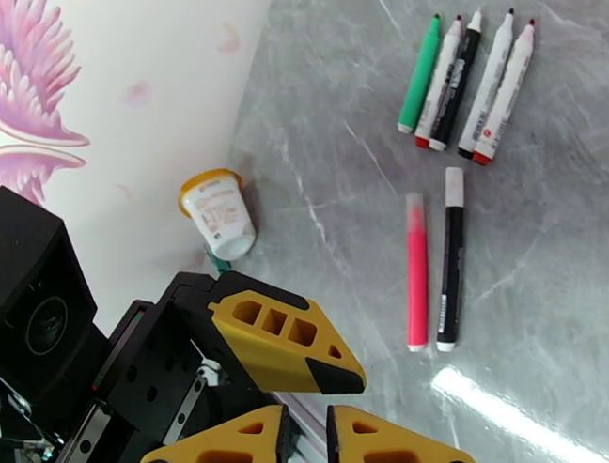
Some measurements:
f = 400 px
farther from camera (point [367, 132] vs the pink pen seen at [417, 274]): Point [367, 132]
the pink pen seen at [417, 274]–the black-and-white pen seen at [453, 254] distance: 4 centimeters
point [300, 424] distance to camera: 43 centimeters
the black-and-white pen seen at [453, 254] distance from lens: 29 centimeters
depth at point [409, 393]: 32 centimeters
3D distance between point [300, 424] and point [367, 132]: 34 centimeters
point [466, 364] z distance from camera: 28 centimeters
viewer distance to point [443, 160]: 32 centimeters
